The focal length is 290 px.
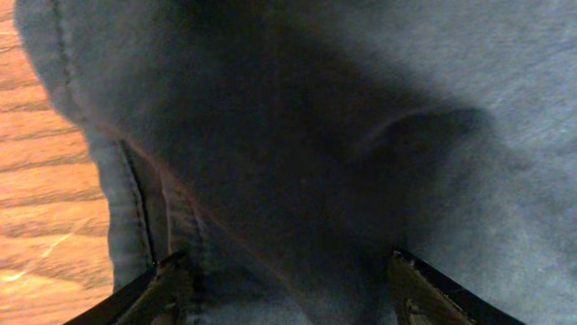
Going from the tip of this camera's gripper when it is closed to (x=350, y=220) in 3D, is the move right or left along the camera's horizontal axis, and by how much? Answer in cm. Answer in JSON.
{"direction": "right", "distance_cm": 2.1}

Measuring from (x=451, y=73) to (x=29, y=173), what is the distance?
0.146 meters

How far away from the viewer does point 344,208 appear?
0.097 meters

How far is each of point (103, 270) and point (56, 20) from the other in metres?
0.085

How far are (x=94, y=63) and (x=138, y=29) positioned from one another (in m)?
0.019

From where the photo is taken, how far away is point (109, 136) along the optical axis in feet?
0.321

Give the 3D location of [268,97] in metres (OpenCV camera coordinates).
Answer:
(-0.007, -0.021, 0.096)

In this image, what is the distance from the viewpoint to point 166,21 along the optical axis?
92 millimetres

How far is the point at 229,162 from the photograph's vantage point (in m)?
0.097

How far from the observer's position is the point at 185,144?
0.096 metres

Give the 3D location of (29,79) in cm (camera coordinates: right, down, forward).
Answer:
(-8.8, -2.8, 9.8)

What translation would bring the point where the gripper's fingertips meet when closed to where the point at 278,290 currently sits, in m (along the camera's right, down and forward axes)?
(-0.003, 0.010, 0.005)

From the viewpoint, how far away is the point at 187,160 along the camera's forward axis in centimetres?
9.6

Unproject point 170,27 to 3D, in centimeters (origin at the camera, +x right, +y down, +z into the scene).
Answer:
(-3.8, -4.3, 9.3)

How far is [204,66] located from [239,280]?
0.073m

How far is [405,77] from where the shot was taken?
9.4 cm

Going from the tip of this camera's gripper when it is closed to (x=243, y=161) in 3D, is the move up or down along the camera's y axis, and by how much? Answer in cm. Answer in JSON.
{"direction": "up", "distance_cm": 3.4}

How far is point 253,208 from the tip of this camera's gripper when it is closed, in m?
0.022

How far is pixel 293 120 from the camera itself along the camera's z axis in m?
0.096

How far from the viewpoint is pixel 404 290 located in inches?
3.42

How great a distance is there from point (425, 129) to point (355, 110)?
0.077ft

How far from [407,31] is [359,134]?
0.035 m
